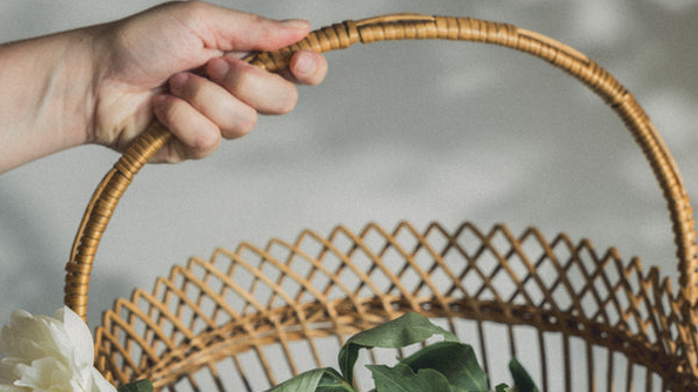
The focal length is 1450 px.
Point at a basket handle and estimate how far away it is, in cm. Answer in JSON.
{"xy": [414, 31], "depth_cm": 84.8}
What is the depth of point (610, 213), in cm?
115.2
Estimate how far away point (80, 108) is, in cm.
92.5
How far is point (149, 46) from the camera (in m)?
0.897
